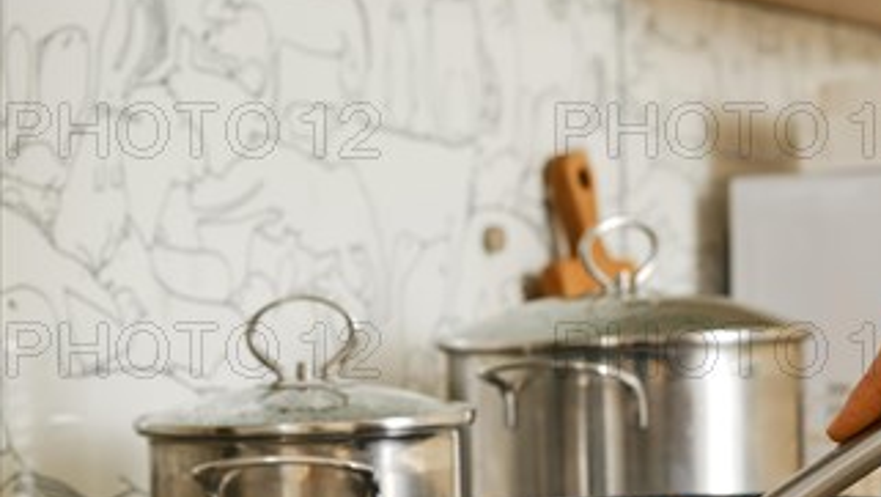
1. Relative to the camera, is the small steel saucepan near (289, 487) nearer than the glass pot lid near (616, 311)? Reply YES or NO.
YES
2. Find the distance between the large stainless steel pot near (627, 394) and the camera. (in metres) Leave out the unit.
1.584
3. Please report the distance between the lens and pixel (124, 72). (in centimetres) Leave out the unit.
158.9
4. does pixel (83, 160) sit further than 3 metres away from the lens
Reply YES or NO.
NO
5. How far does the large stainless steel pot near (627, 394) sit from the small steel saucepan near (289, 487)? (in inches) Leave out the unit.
10.4
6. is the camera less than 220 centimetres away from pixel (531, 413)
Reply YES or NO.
YES
